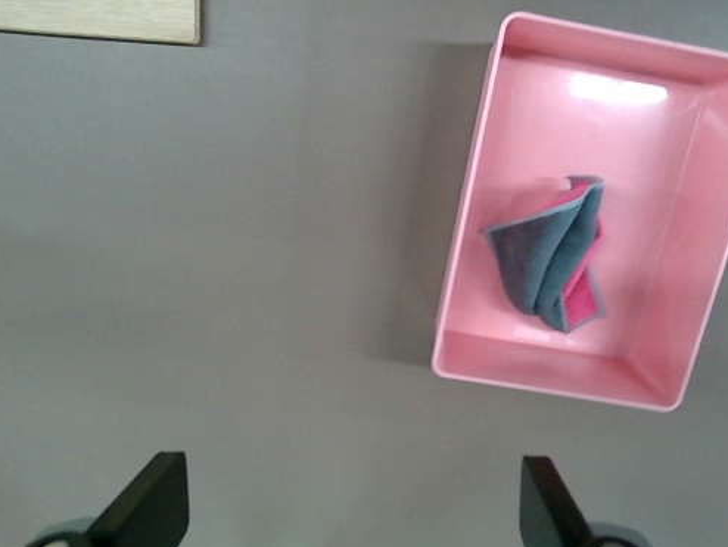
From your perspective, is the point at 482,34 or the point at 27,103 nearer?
the point at 482,34

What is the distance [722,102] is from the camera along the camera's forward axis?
52.3cm

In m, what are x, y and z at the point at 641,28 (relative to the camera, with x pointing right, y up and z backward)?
(0.270, 0.238, -0.531)

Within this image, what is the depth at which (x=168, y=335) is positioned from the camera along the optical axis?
2.088 ft

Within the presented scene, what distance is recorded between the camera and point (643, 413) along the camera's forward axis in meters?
0.633

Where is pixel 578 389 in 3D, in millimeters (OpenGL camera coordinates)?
(204, -111, -532)

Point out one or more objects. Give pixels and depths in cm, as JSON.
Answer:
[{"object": "bin", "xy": [658, 143], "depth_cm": 56.0}, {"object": "cloth", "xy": [547, 254], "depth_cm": 52.5}]

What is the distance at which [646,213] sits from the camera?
0.578 metres

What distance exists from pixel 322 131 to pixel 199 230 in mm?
165

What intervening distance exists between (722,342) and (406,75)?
450 millimetres

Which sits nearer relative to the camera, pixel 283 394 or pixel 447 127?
pixel 447 127

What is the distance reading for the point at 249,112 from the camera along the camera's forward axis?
0.573 meters

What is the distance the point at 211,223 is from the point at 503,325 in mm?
329

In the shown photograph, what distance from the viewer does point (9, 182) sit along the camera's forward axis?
602mm

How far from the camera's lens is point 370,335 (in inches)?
24.63

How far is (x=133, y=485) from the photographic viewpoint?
135 millimetres

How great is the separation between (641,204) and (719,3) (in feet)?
0.667

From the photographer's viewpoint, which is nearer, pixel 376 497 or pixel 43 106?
pixel 43 106
